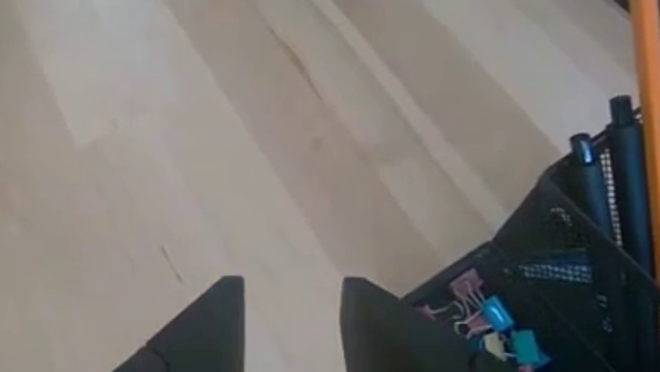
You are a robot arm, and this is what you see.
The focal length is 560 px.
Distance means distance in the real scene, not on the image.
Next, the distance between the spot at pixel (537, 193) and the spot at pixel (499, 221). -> 0.087 meters
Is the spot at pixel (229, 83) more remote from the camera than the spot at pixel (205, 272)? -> yes
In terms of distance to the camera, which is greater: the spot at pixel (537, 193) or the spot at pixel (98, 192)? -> the spot at pixel (98, 192)
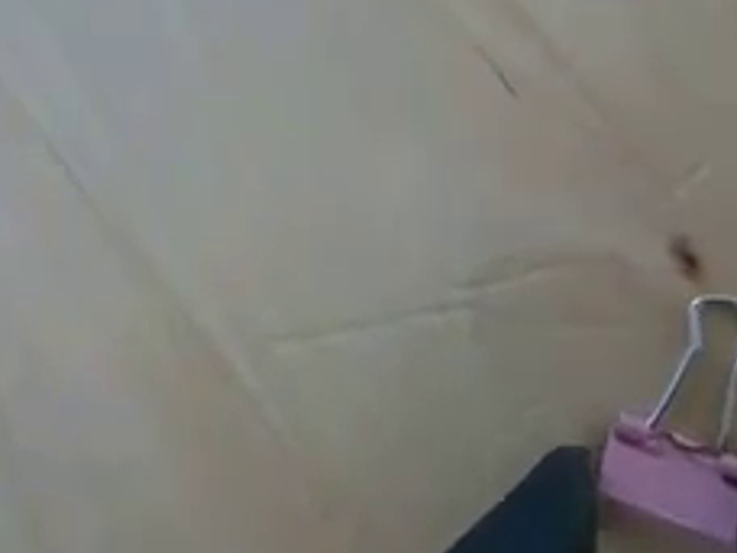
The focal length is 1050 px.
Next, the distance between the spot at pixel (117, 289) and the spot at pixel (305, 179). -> 0.023 meters
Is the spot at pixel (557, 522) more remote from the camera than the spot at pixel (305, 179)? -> no
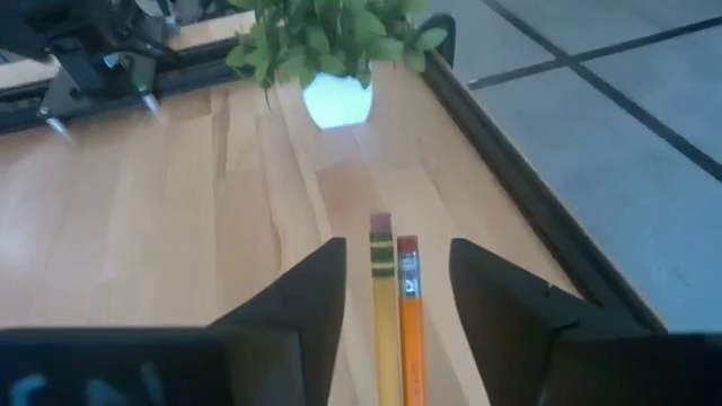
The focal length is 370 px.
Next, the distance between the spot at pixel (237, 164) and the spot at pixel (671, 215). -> 1.434 meters
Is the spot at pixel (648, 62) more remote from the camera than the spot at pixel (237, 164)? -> yes
